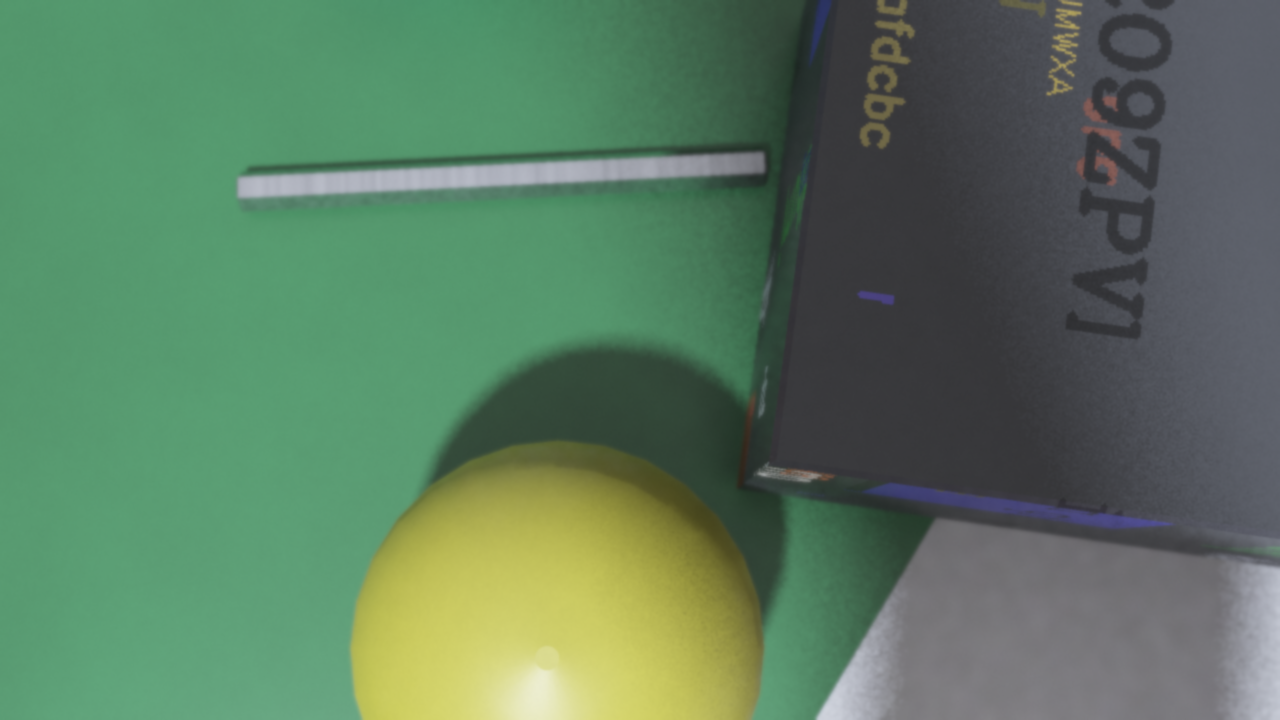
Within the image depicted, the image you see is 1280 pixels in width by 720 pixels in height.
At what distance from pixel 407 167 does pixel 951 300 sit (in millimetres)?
101

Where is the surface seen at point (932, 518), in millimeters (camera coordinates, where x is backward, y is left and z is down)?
(-257, -46, 25)

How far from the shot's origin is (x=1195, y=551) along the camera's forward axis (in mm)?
243

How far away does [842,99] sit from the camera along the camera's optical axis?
0.197 m

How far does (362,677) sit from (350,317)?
68mm

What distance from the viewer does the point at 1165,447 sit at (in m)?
0.192

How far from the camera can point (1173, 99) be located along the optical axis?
0.646ft

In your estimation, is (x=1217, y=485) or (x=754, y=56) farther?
(x=754, y=56)

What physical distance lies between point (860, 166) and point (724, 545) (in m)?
0.055

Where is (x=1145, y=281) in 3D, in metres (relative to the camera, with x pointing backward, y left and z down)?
(-0.194, -0.060, -0.009)

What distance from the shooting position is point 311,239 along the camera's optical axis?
26.2 cm

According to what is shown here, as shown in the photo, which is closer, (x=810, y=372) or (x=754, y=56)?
(x=810, y=372)

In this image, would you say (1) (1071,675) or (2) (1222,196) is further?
(1) (1071,675)

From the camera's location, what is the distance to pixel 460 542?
0.677ft

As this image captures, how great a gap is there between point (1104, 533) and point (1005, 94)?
0.070 m

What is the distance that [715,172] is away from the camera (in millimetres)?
258

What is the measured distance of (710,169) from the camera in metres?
0.258

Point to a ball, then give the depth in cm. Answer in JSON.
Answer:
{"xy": [557, 597], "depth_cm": 20.0}
